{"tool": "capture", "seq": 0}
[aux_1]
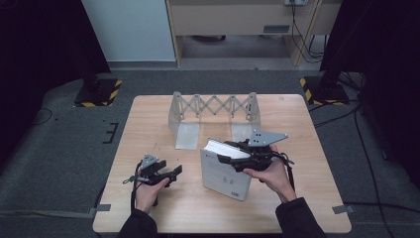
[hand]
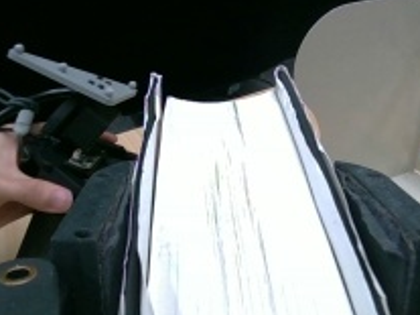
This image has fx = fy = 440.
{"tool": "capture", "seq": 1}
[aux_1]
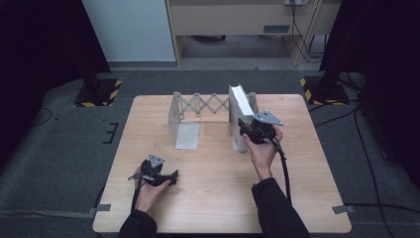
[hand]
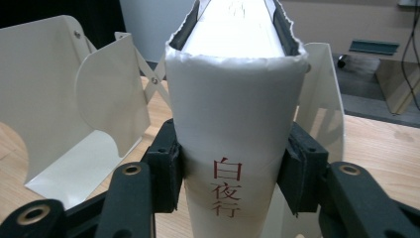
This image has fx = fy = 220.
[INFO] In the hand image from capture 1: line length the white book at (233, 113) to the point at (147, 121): 283 millimetres
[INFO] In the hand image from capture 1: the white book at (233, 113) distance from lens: 59 millimetres
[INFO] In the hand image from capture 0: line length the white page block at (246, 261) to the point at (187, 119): 70 millimetres
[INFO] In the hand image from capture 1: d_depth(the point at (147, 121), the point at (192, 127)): 256 millimetres
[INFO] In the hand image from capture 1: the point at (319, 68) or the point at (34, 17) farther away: The point at (34, 17)
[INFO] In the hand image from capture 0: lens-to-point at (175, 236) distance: 92 millimetres
